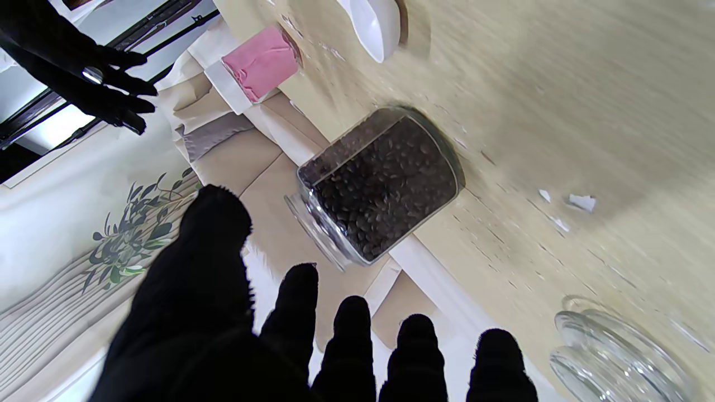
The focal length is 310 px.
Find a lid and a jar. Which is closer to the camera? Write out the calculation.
Lid: at (614, 351), depth ~ 20.1 cm
Jar: at (380, 183), depth ~ 25.4 cm
Depths: 20.1 < 25.4
Closer to the camera: lid
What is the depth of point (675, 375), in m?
0.183
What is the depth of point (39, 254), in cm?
79.4
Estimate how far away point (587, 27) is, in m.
0.115
